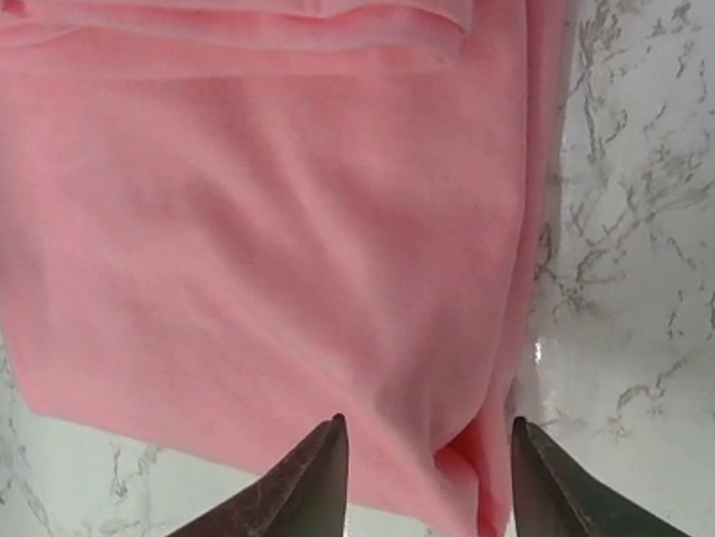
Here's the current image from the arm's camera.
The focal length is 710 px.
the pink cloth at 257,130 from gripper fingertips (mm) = 90
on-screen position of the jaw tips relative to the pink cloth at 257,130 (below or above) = below
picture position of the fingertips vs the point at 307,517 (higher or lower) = higher
